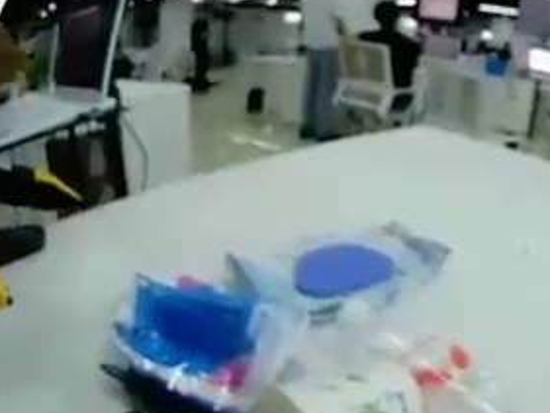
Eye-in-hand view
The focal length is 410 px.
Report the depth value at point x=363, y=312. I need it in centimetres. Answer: 36.1
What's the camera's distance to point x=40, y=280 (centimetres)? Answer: 42.5
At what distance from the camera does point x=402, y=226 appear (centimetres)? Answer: 48.1
